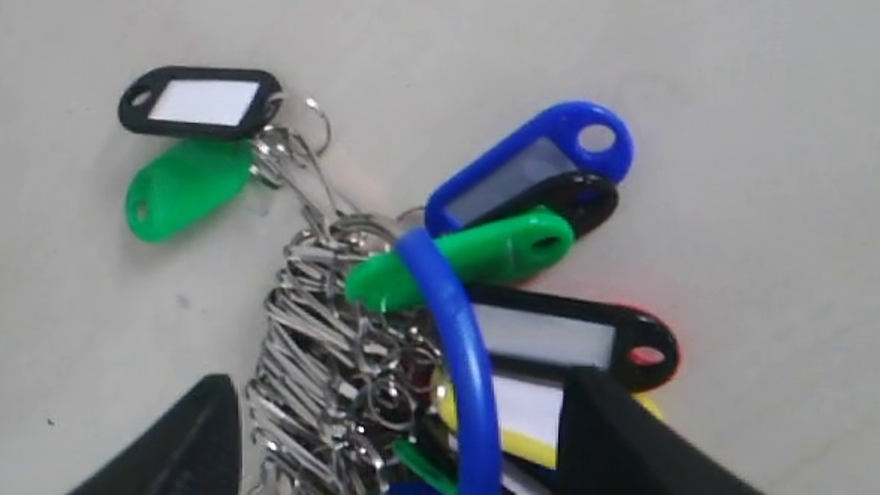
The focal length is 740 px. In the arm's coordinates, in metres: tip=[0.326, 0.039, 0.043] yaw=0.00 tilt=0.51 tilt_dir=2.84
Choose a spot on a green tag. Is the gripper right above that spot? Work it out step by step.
Green tag: at (199, 175)
Going straight down, the gripper lands at: (483, 346)
Error right in the image ≈ -0.084 m
Error up in the image ≈ 0.028 m
Image right, in the arm's axes = (cos(yaw), sin(yaw)) = (cos(0.00), sin(0.00)) = (1.000, 0.000)
Image up, in the arm's axes = (-sin(yaw), cos(yaw)) = (0.000, 1.000)
Move = error right × image right + error up × image up = -0.084 × (1.000, 0.000) + 0.028 × (0.000, 1.000) = (-0.084, 0.028) m
Target = tip + move = (0.326, 0.039) + (-0.084, 0.028) = (0.242, 0.067) m
Length of the move = √((-0.084)² + 0.028²) = 0.089 m
Lined up (within 0.02 m)? 0.089 ≥ 0.02, so no
